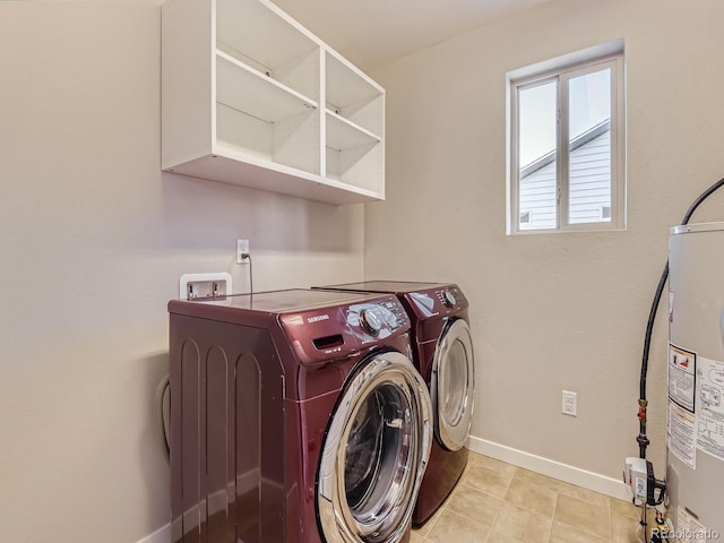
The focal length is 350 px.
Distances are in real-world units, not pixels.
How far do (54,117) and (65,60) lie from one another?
197mm

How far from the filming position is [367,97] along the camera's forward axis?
2.12 m

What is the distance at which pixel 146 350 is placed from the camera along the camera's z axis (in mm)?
1383

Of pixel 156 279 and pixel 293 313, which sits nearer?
pixel 293 313

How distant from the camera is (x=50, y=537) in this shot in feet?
3.76

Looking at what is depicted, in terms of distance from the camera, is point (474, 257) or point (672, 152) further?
point (474, 257)

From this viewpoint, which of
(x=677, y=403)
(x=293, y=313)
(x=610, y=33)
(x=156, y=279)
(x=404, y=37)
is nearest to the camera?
(x=293, y=313)

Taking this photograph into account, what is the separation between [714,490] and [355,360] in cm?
110

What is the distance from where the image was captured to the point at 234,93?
5.03 ft

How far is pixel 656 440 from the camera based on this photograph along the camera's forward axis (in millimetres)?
1631

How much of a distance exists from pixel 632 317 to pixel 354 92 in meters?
1.90

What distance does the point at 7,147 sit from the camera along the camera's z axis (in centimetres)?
106

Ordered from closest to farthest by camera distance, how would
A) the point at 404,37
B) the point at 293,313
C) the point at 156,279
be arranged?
the point at 293,313
the point at 156,279
the point at 404,37

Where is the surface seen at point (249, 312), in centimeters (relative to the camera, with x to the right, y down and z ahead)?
(-32, 12, 100)

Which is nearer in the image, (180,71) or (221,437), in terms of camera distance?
(221,437)

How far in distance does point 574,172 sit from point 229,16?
1.87 meters

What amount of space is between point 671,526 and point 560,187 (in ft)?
5.16

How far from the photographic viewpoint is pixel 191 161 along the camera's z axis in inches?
51.3

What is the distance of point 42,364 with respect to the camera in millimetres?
1133

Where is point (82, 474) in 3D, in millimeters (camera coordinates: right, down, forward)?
(-973, 706, 1216)

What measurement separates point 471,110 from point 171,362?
209 centimetres

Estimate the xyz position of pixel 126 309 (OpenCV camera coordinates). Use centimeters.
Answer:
(-89, 14, 132)

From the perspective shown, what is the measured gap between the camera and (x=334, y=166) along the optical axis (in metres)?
2.29
